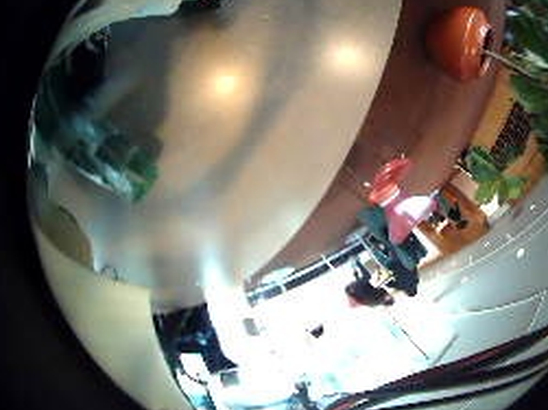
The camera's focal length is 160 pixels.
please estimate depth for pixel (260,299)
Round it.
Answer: 3.05 metres
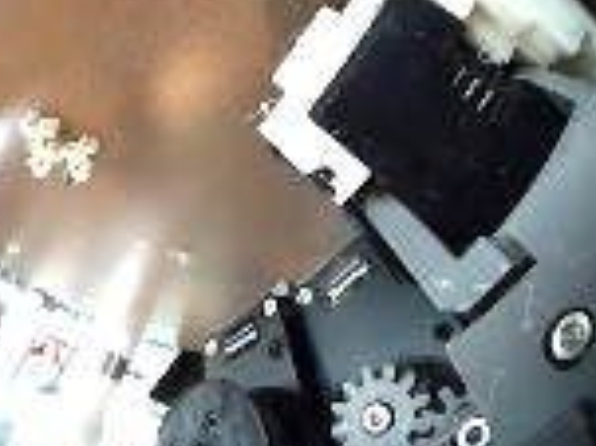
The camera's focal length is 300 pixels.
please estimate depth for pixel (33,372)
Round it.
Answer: 2.76 metres
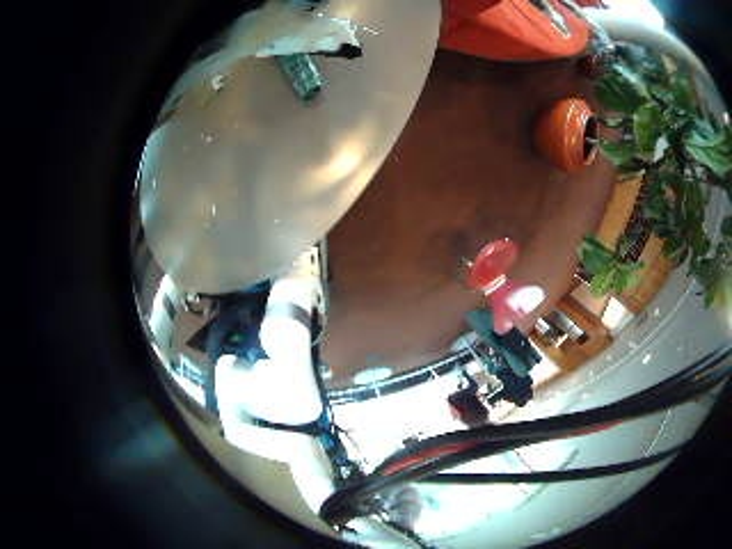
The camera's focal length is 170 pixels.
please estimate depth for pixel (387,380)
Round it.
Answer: 2.33 metres
